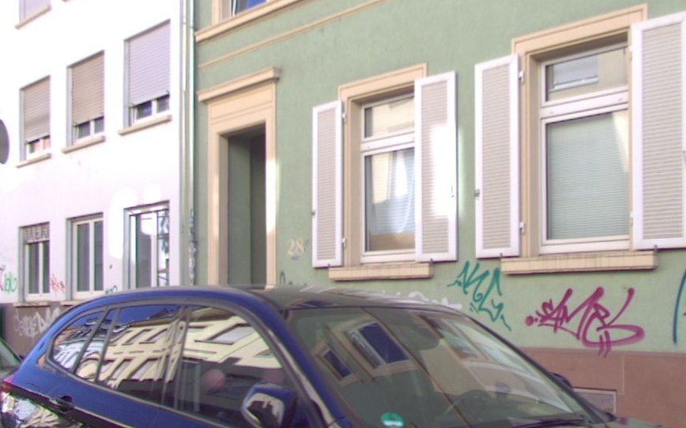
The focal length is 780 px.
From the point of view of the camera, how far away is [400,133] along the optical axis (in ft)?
28.6

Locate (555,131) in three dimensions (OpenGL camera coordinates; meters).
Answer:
(2.02, 0.76, -7.42)

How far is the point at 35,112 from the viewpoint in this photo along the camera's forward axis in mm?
15438

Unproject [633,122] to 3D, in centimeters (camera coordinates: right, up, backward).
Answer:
(248, 76, -661)

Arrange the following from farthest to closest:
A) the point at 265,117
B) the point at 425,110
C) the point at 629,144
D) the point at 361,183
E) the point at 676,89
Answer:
the point at 265,117
the point at 361,183
the point at 425,110
the point at 629,144
the point at 676,89

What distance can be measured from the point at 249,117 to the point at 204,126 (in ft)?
3.36

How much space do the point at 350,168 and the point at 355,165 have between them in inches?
4.6

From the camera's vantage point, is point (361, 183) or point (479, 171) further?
point (361, 183)

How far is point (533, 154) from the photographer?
7.32 meters

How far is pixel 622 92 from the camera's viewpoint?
6.87 meters

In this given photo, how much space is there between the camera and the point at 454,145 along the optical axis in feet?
25.9

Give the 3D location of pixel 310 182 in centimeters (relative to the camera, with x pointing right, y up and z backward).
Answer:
(-37, 37, -950)

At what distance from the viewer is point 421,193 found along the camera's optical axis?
320 inches

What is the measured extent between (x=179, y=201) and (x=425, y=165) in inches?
186

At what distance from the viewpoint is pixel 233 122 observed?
1069 cm

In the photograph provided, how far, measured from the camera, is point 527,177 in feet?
23.9

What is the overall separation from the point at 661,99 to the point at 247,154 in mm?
6390

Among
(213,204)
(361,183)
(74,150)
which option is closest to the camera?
(361,183)

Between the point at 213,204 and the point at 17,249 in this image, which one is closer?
the point at 213,204

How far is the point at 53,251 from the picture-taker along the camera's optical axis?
56.2ft

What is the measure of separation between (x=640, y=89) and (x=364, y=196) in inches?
137

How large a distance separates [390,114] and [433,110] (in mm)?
1009

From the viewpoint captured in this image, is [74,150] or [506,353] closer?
[506,353]
